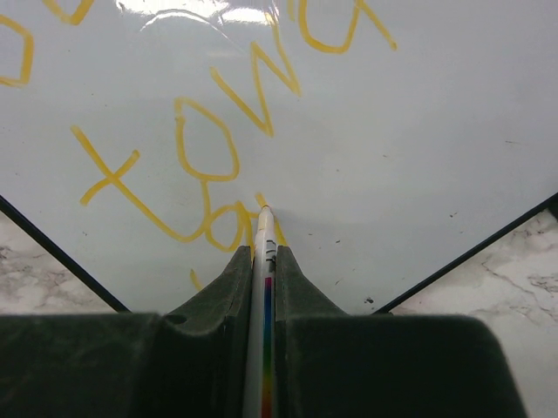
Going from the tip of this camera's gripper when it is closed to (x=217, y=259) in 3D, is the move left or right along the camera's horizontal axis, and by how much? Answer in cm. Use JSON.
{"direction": "left", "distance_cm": 3.1}

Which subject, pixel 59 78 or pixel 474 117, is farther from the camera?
pixel 474 117

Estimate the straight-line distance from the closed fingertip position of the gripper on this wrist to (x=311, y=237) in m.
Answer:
0.058

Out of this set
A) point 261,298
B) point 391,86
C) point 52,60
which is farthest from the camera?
point 391,86

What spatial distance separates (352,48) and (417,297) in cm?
17.8

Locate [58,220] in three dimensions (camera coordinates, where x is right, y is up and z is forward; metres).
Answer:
(-0.114, -0.005, 0.173)

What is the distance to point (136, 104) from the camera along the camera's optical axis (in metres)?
0.160

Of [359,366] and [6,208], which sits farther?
[6,208]

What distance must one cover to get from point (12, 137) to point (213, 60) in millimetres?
99

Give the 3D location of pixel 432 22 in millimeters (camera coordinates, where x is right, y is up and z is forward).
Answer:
(76, 95, 170)

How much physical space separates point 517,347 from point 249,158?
225 millimetres

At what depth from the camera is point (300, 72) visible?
168 millimetres

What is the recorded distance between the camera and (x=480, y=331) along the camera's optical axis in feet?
0.113

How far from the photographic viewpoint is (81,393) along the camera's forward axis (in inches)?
1.21

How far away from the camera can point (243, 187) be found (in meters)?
0.184

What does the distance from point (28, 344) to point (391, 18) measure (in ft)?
0.619

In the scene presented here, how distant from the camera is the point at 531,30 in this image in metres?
0.181

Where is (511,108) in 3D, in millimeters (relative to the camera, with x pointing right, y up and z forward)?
(133, 59, 195)

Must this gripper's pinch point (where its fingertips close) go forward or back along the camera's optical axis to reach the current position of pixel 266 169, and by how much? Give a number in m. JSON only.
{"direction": "forward", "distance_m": 0.034}

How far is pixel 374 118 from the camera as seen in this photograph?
18.3 centimetres

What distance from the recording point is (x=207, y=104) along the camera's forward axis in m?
0.166

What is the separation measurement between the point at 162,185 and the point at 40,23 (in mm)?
85

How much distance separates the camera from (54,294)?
29.8 cm

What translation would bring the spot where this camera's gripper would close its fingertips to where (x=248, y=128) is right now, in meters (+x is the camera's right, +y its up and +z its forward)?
(-0.011, 0.061, 0.024)

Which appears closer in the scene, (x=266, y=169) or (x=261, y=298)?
(x=261, y=298)

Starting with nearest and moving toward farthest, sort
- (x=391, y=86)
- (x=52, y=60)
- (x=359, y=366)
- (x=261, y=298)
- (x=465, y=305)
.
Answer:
1. (x=359, y=366)
2. (x=261, y=298)
3. (x=52, y=60)
4. (x=391, y=86)
5. (x=465, y=305)

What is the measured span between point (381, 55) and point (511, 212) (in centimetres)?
13.7
